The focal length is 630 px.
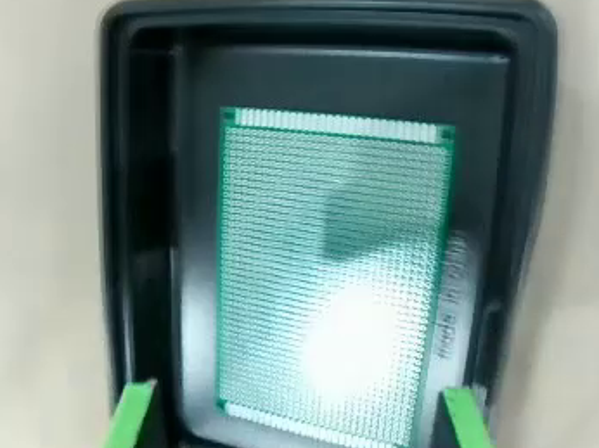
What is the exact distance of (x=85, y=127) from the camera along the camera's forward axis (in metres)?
0.238

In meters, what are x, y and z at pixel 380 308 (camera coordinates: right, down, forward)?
(0.027, 0.029, 0.206)

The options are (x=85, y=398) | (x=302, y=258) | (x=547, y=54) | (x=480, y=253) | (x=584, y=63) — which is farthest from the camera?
(x=85, y=398)

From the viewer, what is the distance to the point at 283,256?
0.215 meters

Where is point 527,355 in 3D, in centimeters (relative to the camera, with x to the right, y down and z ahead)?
(7.4, 4.3, 19.0)

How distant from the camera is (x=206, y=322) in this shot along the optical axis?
9.19 inches

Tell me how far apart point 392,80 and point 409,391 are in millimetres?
105

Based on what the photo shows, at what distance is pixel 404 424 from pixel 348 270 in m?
0.060

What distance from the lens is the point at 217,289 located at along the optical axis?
0.749ft

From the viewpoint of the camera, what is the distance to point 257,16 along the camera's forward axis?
17.3 centimetres

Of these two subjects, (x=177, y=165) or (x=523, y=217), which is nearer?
(x=523, y=217)

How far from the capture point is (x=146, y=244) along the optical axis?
8.48 inches

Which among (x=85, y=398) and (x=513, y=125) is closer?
(x=513, y=125)

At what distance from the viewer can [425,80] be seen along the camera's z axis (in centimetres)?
18.4

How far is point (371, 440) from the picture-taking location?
21.8 centimetres

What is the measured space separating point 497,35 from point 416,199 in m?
0.060

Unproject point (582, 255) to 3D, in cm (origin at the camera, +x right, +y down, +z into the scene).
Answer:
(8.7, 0.9, 17.7)

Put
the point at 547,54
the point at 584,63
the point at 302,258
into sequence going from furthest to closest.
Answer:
the point at 302,258 > the point at 584,63 > the point at 547,54

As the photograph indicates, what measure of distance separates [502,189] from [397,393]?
8.2 centimetres

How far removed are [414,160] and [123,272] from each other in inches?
4.14

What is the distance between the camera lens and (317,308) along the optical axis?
215mm

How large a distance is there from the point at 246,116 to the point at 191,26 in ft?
0.121

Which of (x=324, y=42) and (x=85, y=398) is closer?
(x=324, y=42)
